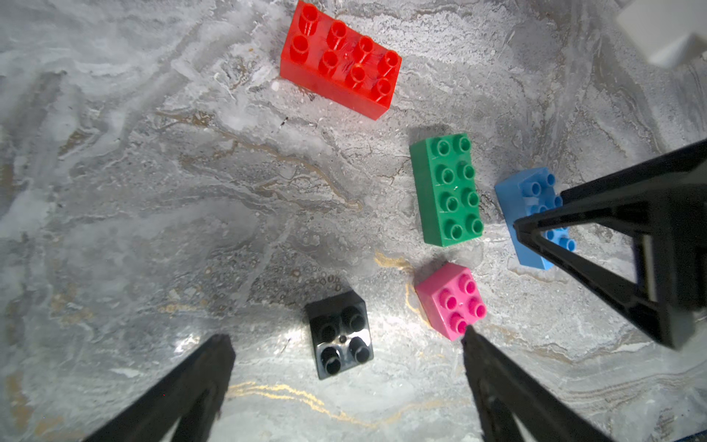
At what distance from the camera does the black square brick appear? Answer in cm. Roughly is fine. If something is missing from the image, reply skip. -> 13 centimeters.
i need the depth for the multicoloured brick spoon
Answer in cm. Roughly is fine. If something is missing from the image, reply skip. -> skip
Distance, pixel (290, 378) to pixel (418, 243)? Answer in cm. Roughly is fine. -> 11 centimeters.
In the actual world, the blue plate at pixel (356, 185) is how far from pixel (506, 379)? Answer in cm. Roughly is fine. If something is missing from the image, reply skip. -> skip
